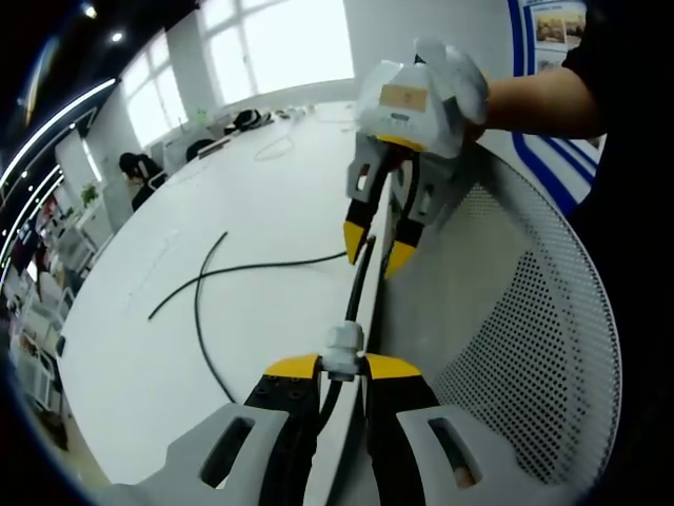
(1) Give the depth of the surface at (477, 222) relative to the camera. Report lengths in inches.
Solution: around 7.2 in
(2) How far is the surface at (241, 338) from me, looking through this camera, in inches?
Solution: around 11.6 in
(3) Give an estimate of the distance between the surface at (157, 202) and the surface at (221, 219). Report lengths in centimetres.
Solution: around 57.6 cm
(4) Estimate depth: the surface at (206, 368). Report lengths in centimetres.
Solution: around 26.3 cm
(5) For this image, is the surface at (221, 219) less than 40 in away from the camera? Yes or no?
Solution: yes
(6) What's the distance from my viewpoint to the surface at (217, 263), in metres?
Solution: around 0.412 m
